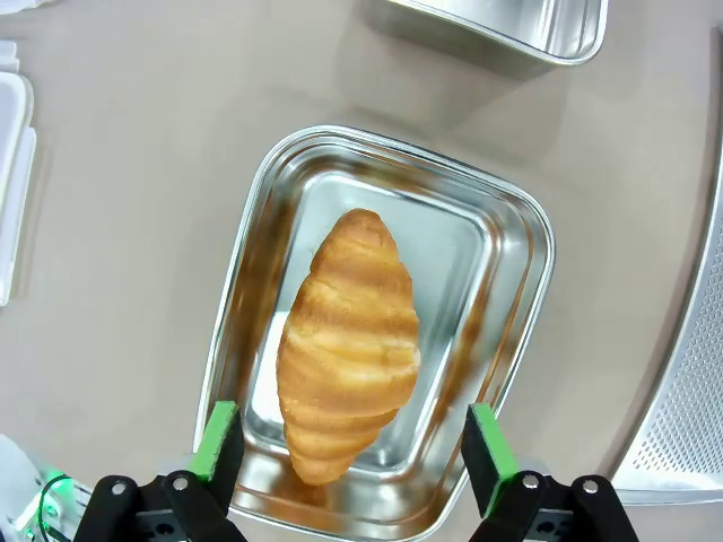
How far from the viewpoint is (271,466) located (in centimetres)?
21.3

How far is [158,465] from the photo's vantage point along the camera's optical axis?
240mm

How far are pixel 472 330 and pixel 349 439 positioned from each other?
8.5cm

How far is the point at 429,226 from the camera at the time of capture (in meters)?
0.207

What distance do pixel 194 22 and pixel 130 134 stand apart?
74mm

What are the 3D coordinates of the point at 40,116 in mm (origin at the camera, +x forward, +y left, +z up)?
(192, 212, 106)

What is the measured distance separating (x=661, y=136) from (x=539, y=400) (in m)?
0.188

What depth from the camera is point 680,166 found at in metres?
0.203

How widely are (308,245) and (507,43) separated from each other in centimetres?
13.4

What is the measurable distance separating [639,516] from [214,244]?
1.329ft

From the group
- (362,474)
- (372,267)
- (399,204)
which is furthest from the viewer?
(362,474)

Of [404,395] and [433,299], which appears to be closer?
[404,395]

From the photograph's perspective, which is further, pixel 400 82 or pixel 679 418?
pixel 679 418

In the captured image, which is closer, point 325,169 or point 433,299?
point 325,169

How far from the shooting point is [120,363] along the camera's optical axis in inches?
8.84

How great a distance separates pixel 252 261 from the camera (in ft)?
0.564

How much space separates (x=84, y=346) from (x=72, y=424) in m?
0.072

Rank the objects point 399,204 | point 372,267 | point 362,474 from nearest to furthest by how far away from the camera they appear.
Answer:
point 372,267 → point 399,204 → point 362,474

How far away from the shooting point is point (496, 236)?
201 mm

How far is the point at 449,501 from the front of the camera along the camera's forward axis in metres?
0.179

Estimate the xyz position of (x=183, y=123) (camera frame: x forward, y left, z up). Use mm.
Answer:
(198, 98, 85)

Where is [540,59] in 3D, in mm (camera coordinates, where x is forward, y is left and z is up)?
(145, -75, 93)

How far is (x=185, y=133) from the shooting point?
199 mm
